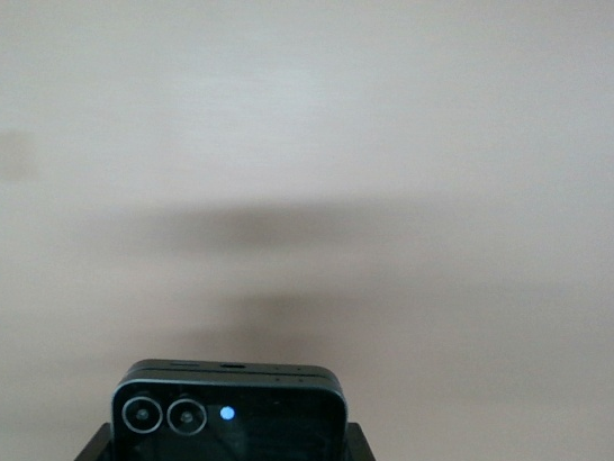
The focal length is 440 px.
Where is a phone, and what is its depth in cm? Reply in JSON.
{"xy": [229, 449], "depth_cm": 13.5}
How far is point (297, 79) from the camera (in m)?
0.265
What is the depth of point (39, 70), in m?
0.264
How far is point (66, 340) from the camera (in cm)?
30.8
